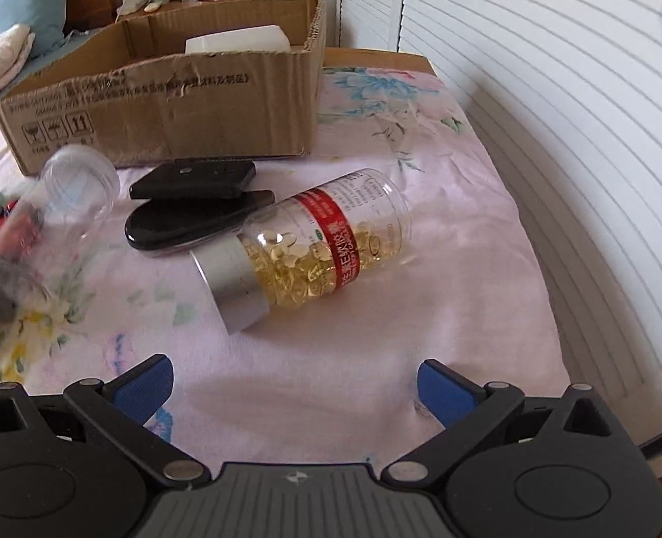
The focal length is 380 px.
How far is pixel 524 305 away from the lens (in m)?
0.180

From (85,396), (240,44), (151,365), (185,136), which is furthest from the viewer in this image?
(240,44)

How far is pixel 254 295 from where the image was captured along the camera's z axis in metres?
0.145

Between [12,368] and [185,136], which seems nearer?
[12,368]

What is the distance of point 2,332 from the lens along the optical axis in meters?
0.154

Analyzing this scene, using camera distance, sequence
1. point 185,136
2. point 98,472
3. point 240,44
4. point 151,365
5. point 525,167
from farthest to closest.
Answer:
1. point 525,167
2. point 240,44
3. point 185,136
4. point 151,365
5. point 98,472

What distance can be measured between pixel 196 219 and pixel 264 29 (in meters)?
0.197

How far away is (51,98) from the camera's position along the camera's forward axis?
19.3 centimetres

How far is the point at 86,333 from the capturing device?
16.1 cm

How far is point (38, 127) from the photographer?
0.209 meters

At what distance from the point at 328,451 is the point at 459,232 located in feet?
0.448

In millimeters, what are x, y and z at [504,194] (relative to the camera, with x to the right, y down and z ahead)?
(119, -50, 237)

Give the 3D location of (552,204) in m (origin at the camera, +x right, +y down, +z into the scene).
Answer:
(0.246, -0.071, 0.364)

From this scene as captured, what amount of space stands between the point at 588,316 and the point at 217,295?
35.8cm

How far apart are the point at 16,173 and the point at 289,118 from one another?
26.3 centimetres

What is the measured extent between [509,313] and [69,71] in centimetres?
42.4

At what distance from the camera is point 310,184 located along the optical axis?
0.235 meters

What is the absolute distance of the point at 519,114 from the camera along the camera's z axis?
39.3 centimetres

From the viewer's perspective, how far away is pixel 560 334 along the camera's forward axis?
0.366m

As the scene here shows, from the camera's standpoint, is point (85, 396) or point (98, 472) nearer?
point (98, 472)

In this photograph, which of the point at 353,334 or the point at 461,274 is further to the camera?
the point at 461,274

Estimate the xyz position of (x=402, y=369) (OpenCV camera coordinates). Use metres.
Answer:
(0.031, 0.042, 0.157)

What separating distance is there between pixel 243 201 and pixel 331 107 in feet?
0.486
